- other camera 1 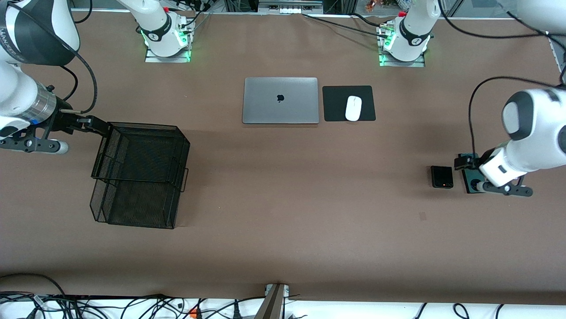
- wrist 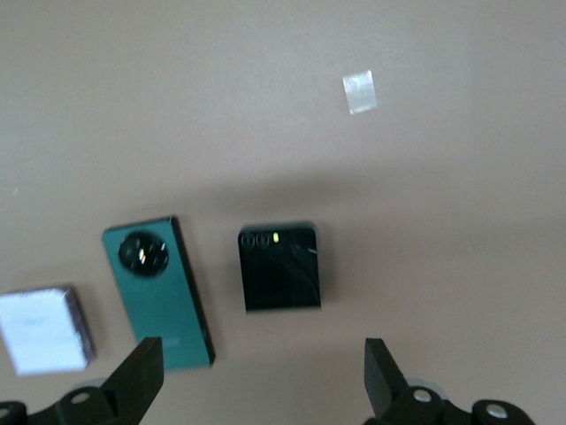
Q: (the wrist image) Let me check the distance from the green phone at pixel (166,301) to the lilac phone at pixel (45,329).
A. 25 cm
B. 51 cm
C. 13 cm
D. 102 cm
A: C.
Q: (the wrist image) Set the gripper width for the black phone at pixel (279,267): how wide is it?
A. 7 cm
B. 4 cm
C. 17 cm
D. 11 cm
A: A.
